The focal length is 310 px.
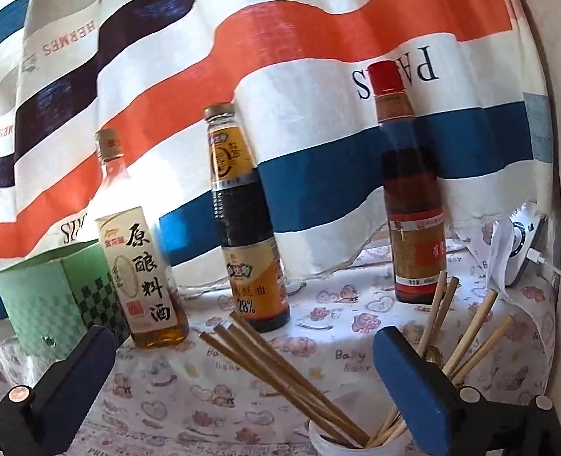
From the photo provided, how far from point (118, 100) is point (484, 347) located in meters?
0.428

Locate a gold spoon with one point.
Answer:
(433, 355)

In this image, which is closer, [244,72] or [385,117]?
[244,72]

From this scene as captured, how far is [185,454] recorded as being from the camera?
295 mm

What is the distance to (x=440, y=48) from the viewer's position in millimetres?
224

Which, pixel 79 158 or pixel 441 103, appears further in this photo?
pixel 79 158

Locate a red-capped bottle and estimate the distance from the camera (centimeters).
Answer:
(413, 197), 28.7 centimeters

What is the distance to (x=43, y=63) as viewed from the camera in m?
0.275

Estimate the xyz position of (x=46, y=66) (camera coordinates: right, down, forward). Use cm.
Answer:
(-30.3, -22.4, 28.1)

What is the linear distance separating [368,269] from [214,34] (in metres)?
0.320

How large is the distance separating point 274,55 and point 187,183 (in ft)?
0.564

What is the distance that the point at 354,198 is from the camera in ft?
0.904

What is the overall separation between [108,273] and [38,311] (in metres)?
0.108

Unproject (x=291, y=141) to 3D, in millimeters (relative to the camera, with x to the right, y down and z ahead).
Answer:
(10, -70, 245)

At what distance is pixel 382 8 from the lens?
0.815 feet

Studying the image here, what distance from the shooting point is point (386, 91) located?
0.278 metres

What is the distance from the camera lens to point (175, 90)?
30.5 cm

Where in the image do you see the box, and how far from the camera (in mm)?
(64, 297), 269 mm

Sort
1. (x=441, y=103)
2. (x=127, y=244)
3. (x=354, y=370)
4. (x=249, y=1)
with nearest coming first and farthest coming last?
(x=249, y=1), (x=441, y=103), (x=354, y=370), (x=127, y=244)

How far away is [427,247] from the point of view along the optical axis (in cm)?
28.6
